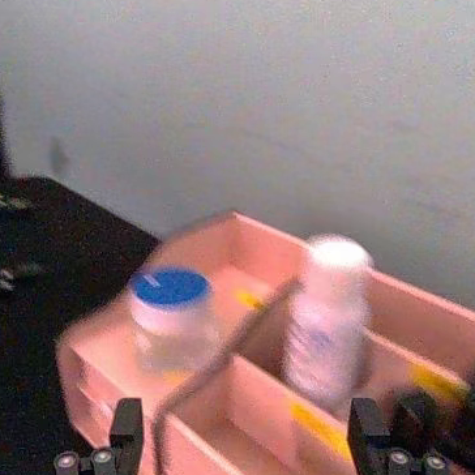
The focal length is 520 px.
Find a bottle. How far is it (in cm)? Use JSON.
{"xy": [328, 309], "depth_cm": 28.5}
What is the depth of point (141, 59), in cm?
62.6
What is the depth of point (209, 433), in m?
0.348
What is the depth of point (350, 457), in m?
0.286
